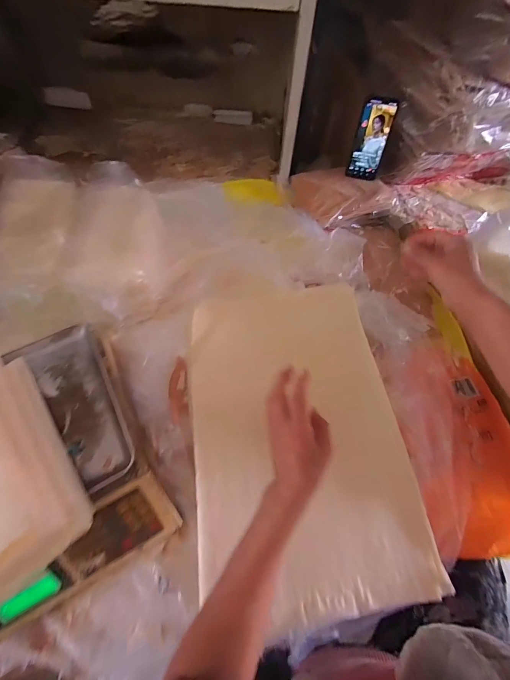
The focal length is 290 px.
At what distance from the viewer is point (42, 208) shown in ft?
1.854

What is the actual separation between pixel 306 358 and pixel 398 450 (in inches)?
8.16

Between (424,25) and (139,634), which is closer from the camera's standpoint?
(139,634)

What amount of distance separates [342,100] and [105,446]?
92.6cm

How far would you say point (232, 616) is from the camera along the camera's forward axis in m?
0.284

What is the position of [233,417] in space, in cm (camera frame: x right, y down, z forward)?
(-3.6, 13.1, 49.4)

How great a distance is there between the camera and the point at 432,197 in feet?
2.421

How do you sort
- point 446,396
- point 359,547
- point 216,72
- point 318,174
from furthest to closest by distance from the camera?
point 216,72 → point 318,174 → point 446,396 → point 359,547

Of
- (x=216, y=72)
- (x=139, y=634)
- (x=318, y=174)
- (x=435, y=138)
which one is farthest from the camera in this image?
(x=216, y=72)

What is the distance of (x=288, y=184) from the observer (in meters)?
0.737

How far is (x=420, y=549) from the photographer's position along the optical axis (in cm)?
41.6

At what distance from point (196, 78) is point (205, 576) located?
1246mm

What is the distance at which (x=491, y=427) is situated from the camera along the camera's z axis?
0.506 metres

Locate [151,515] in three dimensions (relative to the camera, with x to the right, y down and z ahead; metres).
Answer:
(-0.136, 0.230, 0.385)

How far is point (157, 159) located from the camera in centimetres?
84.4

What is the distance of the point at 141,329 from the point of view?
537 millimetres

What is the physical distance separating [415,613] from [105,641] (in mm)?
448

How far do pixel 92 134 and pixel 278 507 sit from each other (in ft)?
3.786

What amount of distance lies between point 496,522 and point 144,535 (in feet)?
1.701

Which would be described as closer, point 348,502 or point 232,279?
point 348,502

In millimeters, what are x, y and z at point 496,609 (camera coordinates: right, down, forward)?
(345, 385, 421)

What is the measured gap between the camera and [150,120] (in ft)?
3.163

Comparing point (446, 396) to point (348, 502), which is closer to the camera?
point (348, 502)
